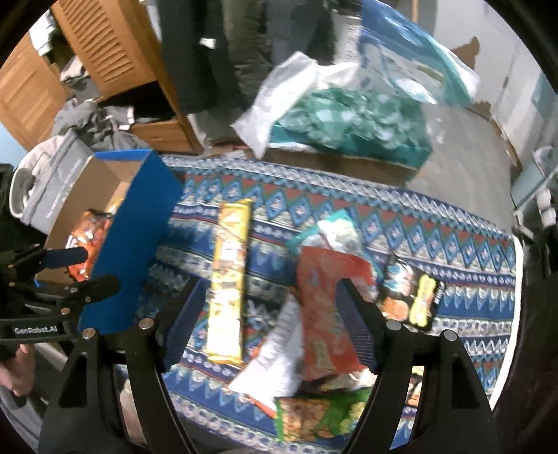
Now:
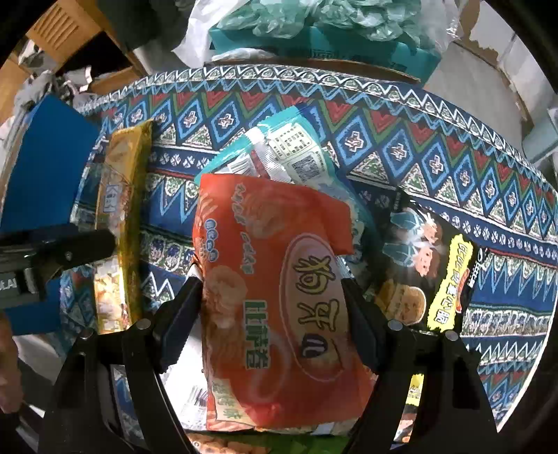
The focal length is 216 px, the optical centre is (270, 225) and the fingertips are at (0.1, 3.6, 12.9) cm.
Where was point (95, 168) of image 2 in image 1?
[197, 224]
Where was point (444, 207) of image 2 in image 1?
[419, 261]
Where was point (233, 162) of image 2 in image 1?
[312, 239]
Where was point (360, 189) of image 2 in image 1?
[373, 254]
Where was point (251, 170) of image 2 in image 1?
[322, 244]
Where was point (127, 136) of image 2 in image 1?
[238, 210]
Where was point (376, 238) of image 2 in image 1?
[382, 278]
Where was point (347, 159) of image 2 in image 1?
[368, 238]
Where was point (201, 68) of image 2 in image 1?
[276, 164]
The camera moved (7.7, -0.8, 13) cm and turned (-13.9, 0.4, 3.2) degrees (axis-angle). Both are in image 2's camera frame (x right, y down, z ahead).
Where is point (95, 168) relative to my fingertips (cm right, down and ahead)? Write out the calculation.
Same point in image 1: (197, 224)
Lens distortion: too large to triangulate
Depth by eye ≈ 17.3 cm
Right of the camera ≈ -19.2 cm
Down from the camera ≈ -6.3 cm
From the fingertips = (right, down, depth) - fingertips = (-19.2, -6.3, 17.3) - (0.1, 3.6, 12.9) = (-19.3, -9.9, 4.4) cm
Between the fingers? no
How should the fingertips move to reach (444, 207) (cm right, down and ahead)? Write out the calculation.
Same point in image 1: (419, 261)
Lens distortion: too large to triangulate
Depth by eye ≈ 13.0 cm
Right of the camera ≈ 13.9 cm
Down from the camera ≈ -1.5 cm
From the fingertips = (right, down, depth) - fingertips = (13.9, -1.5, 13.0) - (0.1, 3.6, 12.9) = (13.8, -5.1, 0.1) cm
Between the fingers? no
